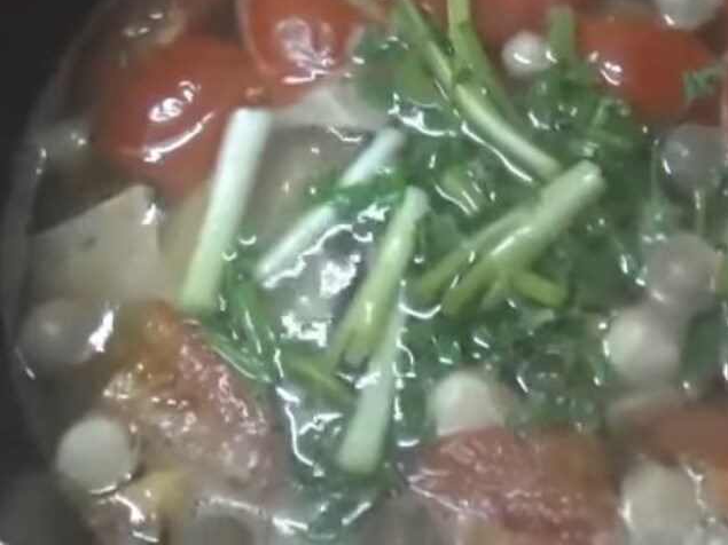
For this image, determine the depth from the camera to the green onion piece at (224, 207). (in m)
About 0.685 metres
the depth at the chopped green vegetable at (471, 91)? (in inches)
About 27.2 inches
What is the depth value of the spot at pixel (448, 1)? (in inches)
About 27.9 inches
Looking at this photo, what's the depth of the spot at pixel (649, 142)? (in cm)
About 68.4 centimetres
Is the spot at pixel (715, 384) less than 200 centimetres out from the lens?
Yep
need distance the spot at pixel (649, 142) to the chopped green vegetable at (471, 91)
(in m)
About 0.041 metres
